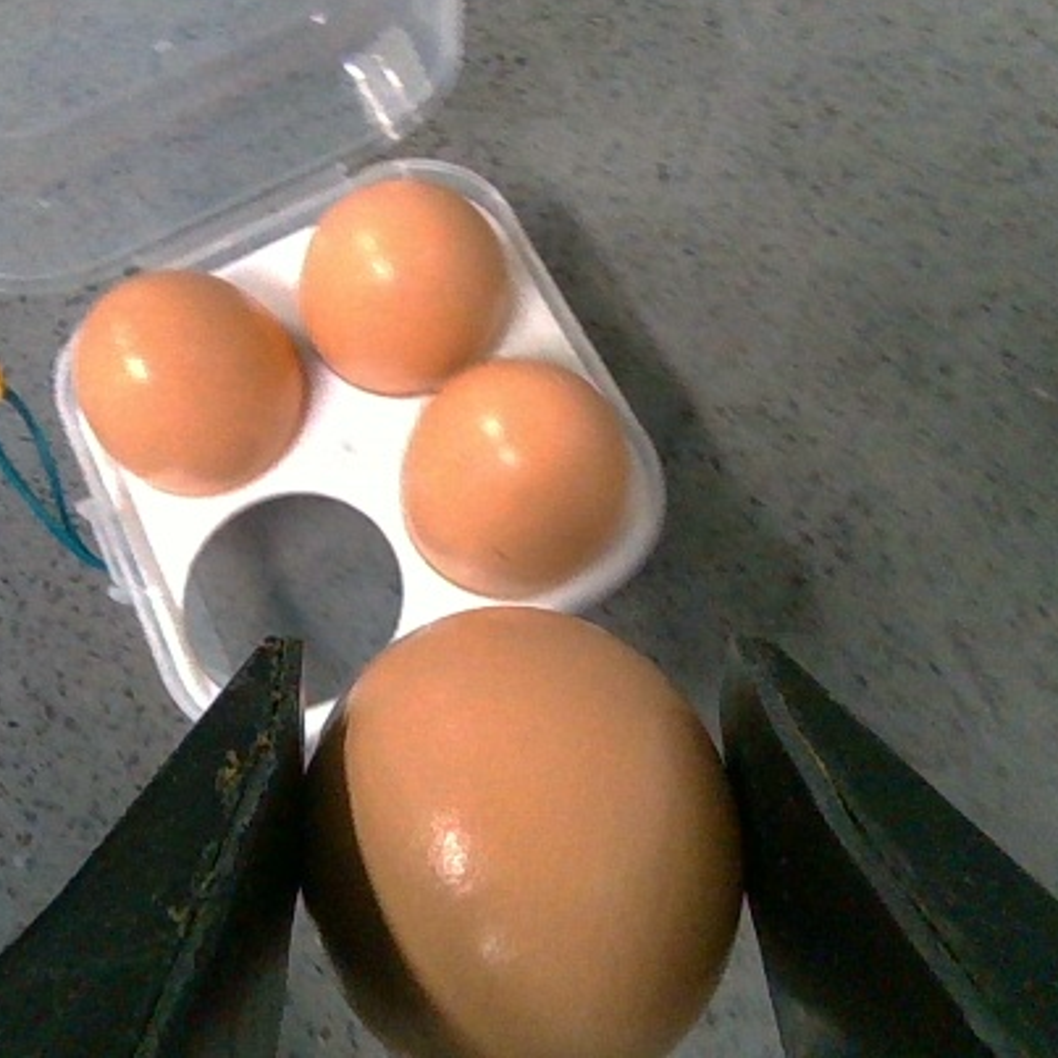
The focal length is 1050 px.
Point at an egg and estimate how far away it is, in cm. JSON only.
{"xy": [523, 854], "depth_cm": 8.0}
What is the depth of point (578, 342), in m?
0.198
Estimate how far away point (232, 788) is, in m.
0.077
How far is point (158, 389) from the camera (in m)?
0.183
